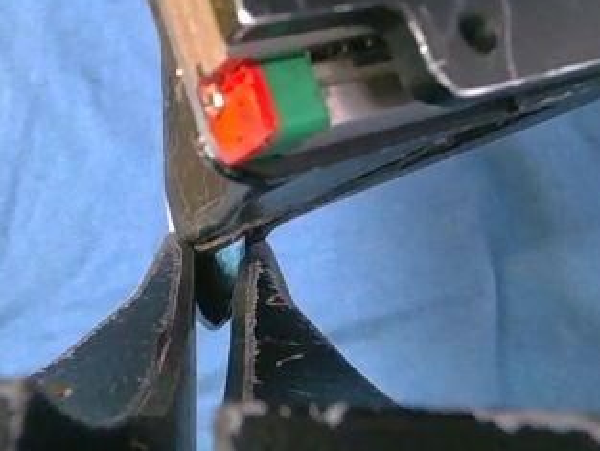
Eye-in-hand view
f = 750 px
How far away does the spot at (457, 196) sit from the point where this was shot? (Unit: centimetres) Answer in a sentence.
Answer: The camera sees the spot at (457, 196) at a depth of 22.2 cm.
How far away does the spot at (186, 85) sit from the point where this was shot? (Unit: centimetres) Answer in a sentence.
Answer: The camera sees the spot at (186, 85) at a depth of 5.5 cm.
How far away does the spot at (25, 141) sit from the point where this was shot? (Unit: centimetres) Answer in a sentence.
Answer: The camera sees the spot at (25, 141) at a depth of 26.8 cm.
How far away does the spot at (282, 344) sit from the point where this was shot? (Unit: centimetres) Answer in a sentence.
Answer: The camera sees the spot at (282, 344) at a depth of 9.4 cm.
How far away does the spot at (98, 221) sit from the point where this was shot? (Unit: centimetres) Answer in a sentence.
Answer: The camera sees the spot at (98, 221) at a depth of 25.8 cm.
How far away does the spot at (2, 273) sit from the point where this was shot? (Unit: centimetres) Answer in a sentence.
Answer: The camera sees the spot at (2, 273) at a depth of 26.7 cm.
